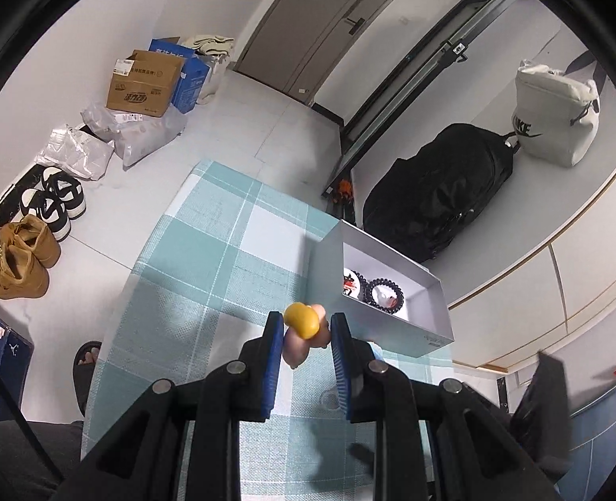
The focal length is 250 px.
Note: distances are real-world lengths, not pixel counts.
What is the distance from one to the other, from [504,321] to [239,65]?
2.74 meters

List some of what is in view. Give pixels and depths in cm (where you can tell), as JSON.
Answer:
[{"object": "grey box", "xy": [389, 308]}, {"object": "small yellow-and-pink charm", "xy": [303, 328], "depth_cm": 11.2}, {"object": "checked tablecloth", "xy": [210, 268], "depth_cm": 21.1}]

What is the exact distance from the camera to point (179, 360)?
150mm

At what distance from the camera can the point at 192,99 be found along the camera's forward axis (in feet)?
3.31

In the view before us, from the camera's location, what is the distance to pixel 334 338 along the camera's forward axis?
0.10 m

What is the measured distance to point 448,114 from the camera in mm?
789

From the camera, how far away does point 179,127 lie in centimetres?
87.4

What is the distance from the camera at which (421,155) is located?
572 millimetres

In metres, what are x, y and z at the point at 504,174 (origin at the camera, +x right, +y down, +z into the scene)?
(0.470, -0.187, 0.426)

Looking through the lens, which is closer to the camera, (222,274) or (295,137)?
(222,274)

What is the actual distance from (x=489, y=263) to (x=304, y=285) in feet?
1.51

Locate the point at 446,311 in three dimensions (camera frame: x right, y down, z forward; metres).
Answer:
(0.185, 0.079, 0.282)

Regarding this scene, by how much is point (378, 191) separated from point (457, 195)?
27.4 centimetres

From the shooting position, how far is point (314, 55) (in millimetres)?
1769

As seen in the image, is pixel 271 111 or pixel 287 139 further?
pixel 271 111

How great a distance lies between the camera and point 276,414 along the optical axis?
6.41 inches

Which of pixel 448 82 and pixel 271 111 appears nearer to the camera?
pixel 448 82

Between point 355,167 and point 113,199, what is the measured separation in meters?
1.29
